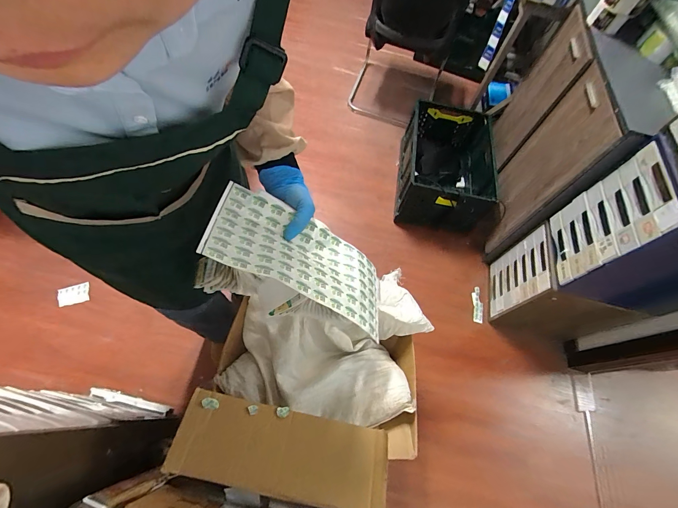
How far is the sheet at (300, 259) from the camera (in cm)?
43.1
